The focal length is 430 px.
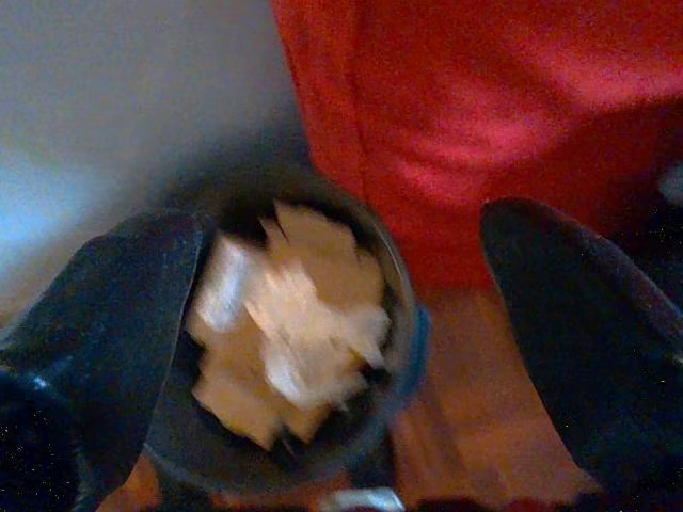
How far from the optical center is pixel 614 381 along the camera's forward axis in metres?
0.063

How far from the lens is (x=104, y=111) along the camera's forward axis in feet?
1.010

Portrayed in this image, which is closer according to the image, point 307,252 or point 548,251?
point 548,251

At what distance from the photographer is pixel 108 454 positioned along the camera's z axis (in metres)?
0.065

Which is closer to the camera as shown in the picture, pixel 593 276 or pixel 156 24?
pixel 593 276

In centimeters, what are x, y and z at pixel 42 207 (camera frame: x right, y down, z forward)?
(-27.3, -3.9, 40.2)

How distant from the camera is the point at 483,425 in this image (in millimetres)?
573

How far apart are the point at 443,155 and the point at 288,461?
1.012ft

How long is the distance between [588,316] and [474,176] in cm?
19.6

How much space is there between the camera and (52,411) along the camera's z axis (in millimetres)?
55

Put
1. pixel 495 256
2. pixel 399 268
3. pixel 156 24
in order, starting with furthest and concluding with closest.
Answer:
pixel 399 268
pixel 156 24
pixel 495 256

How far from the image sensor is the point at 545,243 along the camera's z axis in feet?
0.255

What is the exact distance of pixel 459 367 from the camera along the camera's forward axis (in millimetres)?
587

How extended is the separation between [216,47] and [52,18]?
90mm

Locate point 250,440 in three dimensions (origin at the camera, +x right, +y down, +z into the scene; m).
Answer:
(-0.086, 0.190, 0.428)

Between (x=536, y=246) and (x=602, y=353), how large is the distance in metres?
0.023

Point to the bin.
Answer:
[395, 352]

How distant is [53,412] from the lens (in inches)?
2.17
